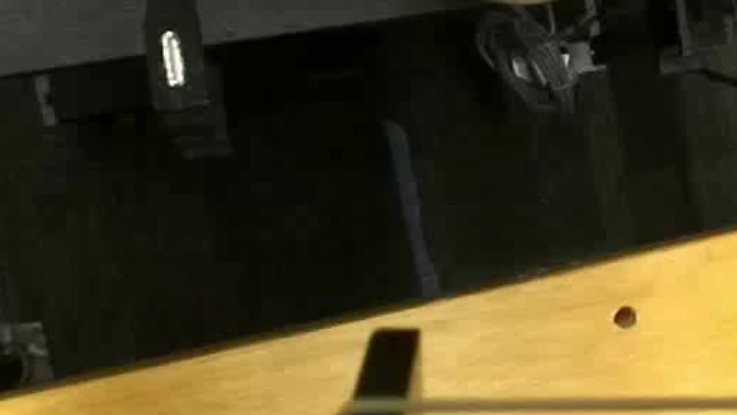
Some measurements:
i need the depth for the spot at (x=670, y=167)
123.1 cm.
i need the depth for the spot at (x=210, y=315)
121.7 cm.
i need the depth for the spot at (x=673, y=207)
123.4 cm.
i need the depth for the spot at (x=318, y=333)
41.3 cm.
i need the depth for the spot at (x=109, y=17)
45.4 cm.
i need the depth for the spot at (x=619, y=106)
122.4 cm.
